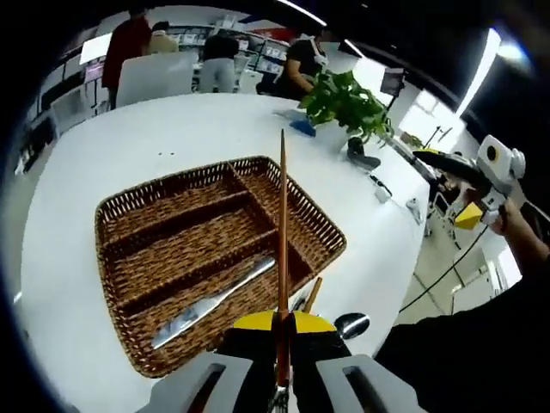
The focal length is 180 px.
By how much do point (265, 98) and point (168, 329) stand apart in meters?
1.158

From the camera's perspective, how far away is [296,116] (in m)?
0.745

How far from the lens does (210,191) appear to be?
316mm

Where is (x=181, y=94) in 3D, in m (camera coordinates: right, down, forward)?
(-0.567, -0.700, 0.678)

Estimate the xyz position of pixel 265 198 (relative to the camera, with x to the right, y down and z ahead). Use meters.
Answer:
(-0.041, -0.048, 0.355)

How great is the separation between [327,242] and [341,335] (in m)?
0.165

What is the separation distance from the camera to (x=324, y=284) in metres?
0.287

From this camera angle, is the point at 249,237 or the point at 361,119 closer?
the point at 249,237

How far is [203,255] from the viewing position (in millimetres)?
239

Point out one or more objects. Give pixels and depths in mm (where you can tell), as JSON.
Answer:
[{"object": "long wooden-handled utensil", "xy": [283, 224]}, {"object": "spoon", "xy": [351, 325], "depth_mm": 234}, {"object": "wicker cutlery basket", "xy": [121, 216]}]

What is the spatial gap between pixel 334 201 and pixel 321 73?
1.569 ft

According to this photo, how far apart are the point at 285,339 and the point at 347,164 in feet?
2.163

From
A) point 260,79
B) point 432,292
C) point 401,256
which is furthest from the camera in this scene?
point 260,79

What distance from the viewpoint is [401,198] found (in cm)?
67.1

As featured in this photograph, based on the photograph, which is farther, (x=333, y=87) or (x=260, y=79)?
(x=260, y=79)

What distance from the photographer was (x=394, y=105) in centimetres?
350.8

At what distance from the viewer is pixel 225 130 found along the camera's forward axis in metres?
0.492

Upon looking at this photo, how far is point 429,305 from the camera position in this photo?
133.9 cm
